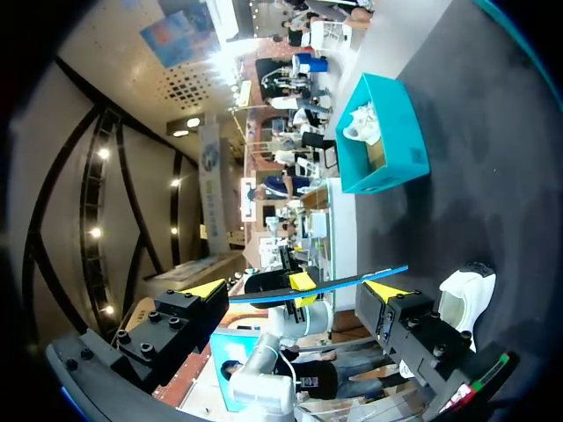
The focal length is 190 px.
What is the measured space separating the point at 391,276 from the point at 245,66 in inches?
269.24

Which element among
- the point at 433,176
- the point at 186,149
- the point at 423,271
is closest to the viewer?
the point at 433,176

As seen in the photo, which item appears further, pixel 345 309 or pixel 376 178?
pixel 345 309

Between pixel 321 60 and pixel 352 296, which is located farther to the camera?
pixel 321 60

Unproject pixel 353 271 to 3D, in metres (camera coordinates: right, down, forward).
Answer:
(0.468, 0.437, 1.378)

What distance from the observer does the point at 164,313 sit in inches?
2.44

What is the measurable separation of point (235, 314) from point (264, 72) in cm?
750.8

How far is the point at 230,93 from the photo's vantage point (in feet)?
16.340

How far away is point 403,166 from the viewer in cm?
36.5

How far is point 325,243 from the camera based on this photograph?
1511mm

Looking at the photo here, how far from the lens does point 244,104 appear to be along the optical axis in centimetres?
525.3

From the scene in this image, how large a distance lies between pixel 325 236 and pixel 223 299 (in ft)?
4.706

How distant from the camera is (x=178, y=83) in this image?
3911 mm

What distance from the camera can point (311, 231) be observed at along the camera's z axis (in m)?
1.531

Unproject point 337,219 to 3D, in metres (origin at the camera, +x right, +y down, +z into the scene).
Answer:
(0.334, 0.023, 1.413)

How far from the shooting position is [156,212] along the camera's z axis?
487.0cm

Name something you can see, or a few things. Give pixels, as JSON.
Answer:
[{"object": "insole", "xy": [352, 281]}, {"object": "shoe", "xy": [462, 300]}]

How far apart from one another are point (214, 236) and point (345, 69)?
674.8 centimetres
